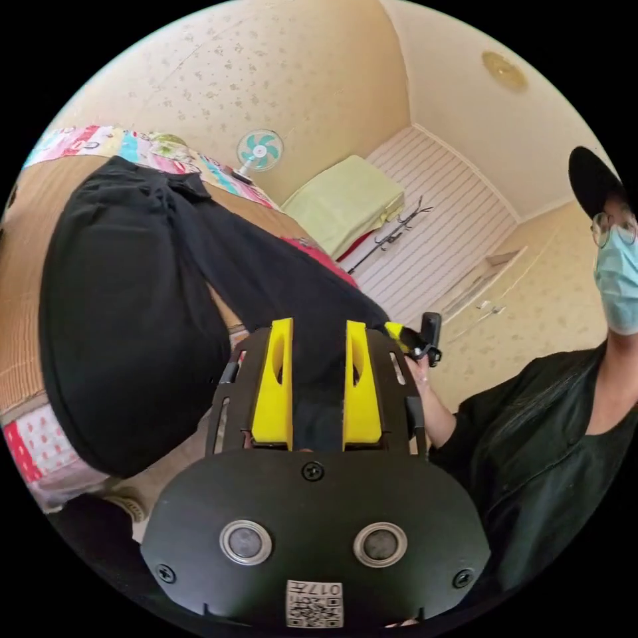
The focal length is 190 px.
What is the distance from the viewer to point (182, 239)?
30.7cm

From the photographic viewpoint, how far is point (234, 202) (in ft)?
2.35

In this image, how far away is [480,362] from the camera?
0.68m

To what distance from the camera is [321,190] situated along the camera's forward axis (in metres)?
1.85

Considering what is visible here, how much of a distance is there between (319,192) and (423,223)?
1288 millimetres

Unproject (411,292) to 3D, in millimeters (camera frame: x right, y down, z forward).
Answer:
(1091, -407, 2133)

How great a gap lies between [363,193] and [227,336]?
2.19 metres

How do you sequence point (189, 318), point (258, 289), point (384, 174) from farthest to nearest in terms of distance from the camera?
point (384, 174) → point (258, 289) → point (189, 318)

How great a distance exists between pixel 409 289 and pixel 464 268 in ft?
2.56

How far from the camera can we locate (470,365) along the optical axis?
0.72 meters

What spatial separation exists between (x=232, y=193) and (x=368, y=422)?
114.3 cm

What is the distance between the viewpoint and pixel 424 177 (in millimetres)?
1708

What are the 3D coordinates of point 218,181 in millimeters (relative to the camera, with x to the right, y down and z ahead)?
(-577, -797, 765)

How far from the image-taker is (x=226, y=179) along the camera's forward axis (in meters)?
0.88

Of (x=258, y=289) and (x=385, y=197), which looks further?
(x=385, y=197)

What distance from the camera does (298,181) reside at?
5.843 ft

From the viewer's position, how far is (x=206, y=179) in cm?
67.0

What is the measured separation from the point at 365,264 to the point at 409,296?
67.1 cm

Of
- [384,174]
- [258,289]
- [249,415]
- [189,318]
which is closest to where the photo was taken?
[249,415]

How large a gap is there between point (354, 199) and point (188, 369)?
2.21 metres

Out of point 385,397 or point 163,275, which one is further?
point 163,275

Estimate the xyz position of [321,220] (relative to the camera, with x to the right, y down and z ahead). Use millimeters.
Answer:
(-9, -1160, 1906)

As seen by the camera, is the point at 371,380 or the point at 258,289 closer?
the point at 371,380
